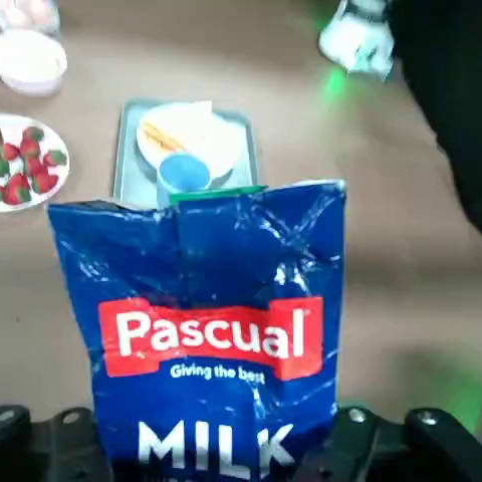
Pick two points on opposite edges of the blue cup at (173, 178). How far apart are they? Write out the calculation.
Actual size ≈ 8.1 cm
Edge pixels: (156, 186), (205, 164)
Size in the image = √((205 - 156)² + (186 - 164)²) = 54 px
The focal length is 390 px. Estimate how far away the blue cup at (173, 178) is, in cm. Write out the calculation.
Distance = focal length · actual size / size in the image = 390 · 8.1 / 54 = 58.5 cm
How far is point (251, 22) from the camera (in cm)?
102.8
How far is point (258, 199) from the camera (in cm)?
7.8
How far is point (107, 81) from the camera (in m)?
0.759
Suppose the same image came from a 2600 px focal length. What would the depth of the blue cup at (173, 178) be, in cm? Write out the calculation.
Distance = focal length · actual size / size in the image = 2600 · 8.1 / 54 = 390.0 cm
